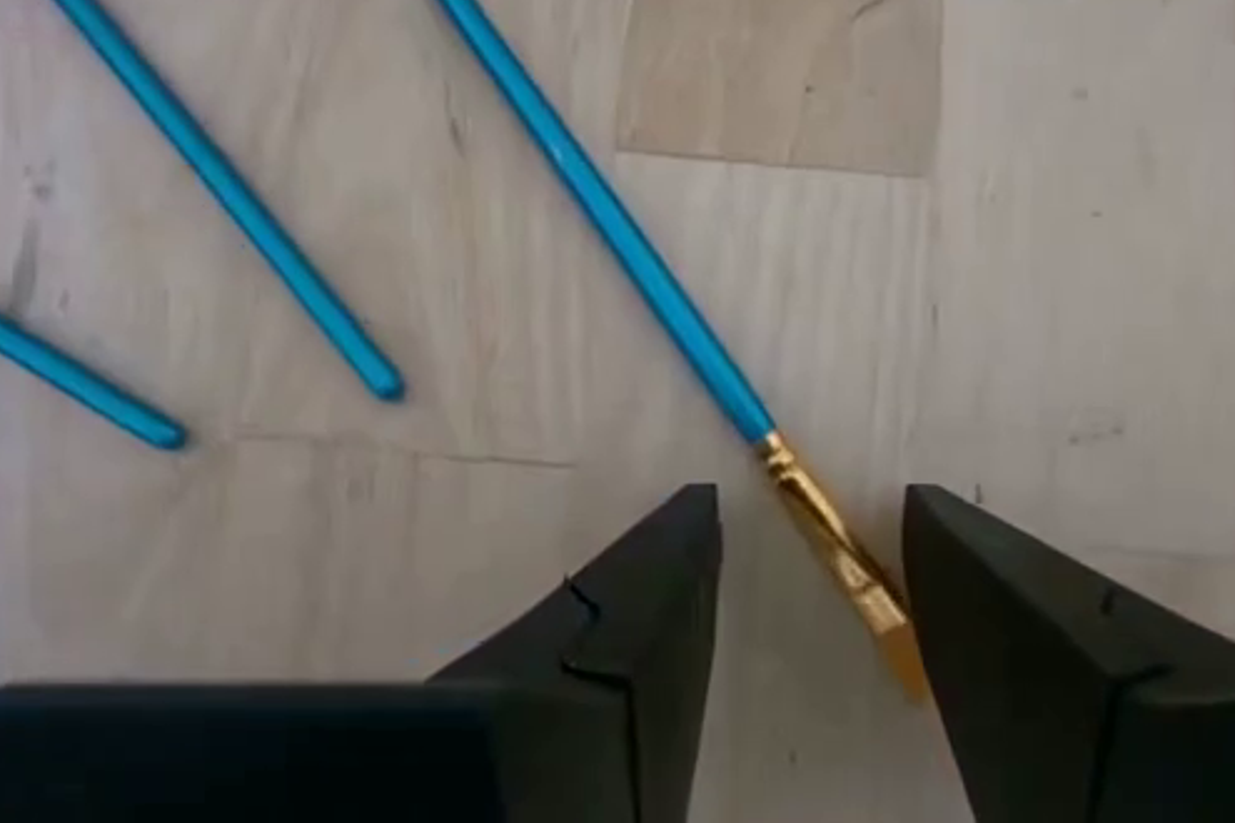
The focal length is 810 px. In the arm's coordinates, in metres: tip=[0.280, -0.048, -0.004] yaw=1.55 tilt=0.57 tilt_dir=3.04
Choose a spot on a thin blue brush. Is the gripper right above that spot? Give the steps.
Thin blue brush: at (333, 315)
Spot straight below the gripper: (804, 516)
Gap right in the image ≈ -0.065 m
Gap up in the image ≈ 0.027 m
Image right, in the arm's axes = (cos(yaw), sin(yaw)) = (cos(1.55), sin(1.55)) = (0.021, 1.000)
Image up, in the arm's axes = (-sin(yaw), cos(yaw)) = (-1.000, 0.021)
Move = gap right × image right + gap up × image up = -0.065 × (0.021, 1.000) + 0.027 × (-1.000, 0.021) = (-0.028, -0.064) m
Goal = tip + move = (0.280, -0.048) + (-0.028, -0.064) = (0.252, -0.112) m
Distance to move = √((-0.028)² + (-0.064)²) = 0.070 m
Lined up (within 0.02 m)? 0.070 ≥ 0.02, so no
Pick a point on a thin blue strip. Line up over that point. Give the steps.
Thin blue strip: at (649, 273)
Spot straight below the gripper: (804, 516)
Gap right in the image ≈ -0.022 m
Gap up in the image ≈ 0.034 m
Image right, in the arm's axes = (cos(yaw), sin(yaw)) = (cos(1.55), sin(1.55)) = (0.021, 1.000)
Image up, in the arm's axes = (-sin(yaw), cos(yaw)) = (-1.000, 0.021)
Move = gap right × image right + gap up × image up = -0.022 × (0.021, 1.000) + 0.034 × (-1.000, 0.021) = (-0.034, -0.021) m
Goal = tip + move = (0.280, -0.048) + (-0.034, -0.021) = (0.246, -0.069) m
Distance to move = √((-0.034)² + (-0.021)²) = 0.040 m
Lined up already (within 0.02 m)? 0.040 ≥ 0.02, so no
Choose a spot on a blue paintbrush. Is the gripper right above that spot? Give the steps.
Blue paintbrush: at (859, 574)
Spot straight below the gripper: (804, 516)
Gap right in the image ≈ 0.007 m
Gap up in the image ≈ -0.008 m
Image right, in the arm's axes = (cos(yaw), sin(yaw)) = (cos(1.55), sin(1.55)) = (0.021, 1.000)
Image up, in the arm's axes = (-sin(yaw), cos(yaw)) = (-1.000, 0.021)
Move = gap right × image right + gap up × image up = 0.007 × (0.021, 1.000) + (-0.008) × (-1.000, 0.021) = (0.008, 0.007) m
Goal = tip + move = (0.280, -0.048) + (0.008, 0.007) = (0.288, -0.041) m
Distance to move = √(0.008² + 0.007²) = 0.011 m
Lined up (within 0.02 m)? 0.011 < 0.02, so yes
